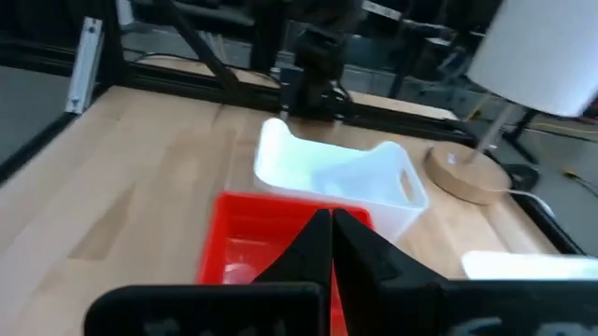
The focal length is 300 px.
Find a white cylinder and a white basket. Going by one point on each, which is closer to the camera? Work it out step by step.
White cylinder: pixel (534, 65), depth ≈ 38.0 cm
White basket: pixel (304, 168), depth ≈ 43.3 cm
Comparison: 38.0 < 43.3
Closer: white cylinder
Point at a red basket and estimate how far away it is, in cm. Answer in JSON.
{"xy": [258, 220], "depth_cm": 30.6}
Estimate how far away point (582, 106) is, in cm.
40.8
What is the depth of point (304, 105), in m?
0.58
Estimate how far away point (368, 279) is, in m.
0.06
